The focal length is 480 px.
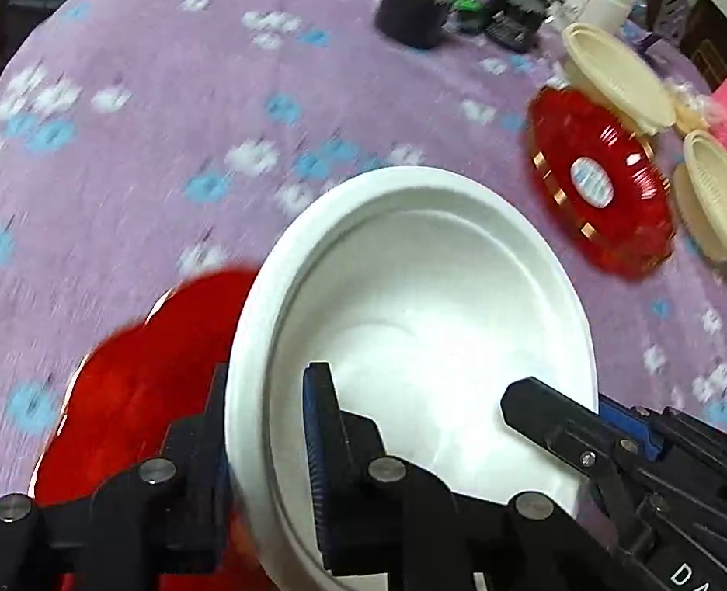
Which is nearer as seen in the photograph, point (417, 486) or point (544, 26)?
point (417, 486)

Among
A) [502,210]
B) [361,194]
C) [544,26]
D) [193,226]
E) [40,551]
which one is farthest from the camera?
[544,26]

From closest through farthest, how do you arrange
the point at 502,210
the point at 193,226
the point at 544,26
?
the point at 502,210 < the point at 193,226 < the point at 544,26

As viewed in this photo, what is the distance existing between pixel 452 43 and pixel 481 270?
12.31 inches

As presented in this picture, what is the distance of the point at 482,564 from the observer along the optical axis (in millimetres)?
76

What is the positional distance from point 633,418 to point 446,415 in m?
0.072

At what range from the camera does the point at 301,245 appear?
10.6 centimetres

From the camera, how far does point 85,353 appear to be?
18.3 cm

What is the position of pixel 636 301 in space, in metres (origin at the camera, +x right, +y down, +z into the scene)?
(0.207, 0.009, 0.319)

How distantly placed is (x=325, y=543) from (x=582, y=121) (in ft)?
1.289

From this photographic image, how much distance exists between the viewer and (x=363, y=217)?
124 millimetres

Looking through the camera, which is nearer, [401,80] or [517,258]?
[517,258]

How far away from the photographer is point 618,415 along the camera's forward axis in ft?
0.502

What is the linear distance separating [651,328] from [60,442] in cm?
36.7

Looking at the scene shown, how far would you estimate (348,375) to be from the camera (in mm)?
152

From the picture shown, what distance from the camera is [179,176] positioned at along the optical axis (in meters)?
0.235

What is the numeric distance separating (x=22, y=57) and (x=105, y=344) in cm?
23.6

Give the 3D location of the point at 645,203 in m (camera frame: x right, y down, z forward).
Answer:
(0.244, -0.070, 0.352)

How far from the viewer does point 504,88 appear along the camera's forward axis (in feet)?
1.225

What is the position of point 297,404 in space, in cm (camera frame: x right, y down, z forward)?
(-1.9, 3.2, 13.6)

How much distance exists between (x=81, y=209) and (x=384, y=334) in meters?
0.164

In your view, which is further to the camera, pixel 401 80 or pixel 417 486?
pixel 401 80

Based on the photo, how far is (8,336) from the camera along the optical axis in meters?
0.169
